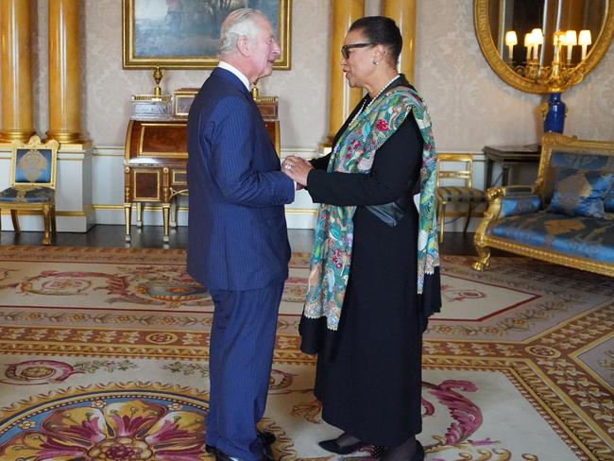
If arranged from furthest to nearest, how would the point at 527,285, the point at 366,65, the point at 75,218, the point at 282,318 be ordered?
the point at 75,218, the point at 527,285, the point at 282,318, the point at 366,65

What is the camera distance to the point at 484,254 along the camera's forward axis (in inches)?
266

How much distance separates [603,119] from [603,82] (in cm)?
37

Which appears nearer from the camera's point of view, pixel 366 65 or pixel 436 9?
pixel 366 65

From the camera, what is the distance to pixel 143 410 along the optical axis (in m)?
3.58

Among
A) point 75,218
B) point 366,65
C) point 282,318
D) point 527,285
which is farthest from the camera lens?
point 75,218

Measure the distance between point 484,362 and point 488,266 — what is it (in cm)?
249

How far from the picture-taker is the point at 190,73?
333 inches

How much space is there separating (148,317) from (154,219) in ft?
12.0

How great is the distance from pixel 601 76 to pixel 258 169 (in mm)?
6589

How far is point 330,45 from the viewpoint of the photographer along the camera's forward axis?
8422mm

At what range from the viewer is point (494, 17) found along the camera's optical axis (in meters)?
8.33

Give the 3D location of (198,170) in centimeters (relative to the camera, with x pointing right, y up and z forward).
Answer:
(-36, 20, 276)

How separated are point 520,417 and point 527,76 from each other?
5.45 meters

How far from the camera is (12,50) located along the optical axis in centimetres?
800

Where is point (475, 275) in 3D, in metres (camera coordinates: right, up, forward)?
(1.33, -0.35, 6.54)

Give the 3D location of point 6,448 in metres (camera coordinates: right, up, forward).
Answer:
(-1.16, -0.84, 3.18)

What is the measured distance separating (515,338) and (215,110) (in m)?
2.87

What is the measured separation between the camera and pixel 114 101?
28.0ft

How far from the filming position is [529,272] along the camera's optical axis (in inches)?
263

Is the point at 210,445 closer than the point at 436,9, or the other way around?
the point at 210,445

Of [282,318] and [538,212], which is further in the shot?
[538,212]

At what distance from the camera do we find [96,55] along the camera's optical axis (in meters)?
8.45
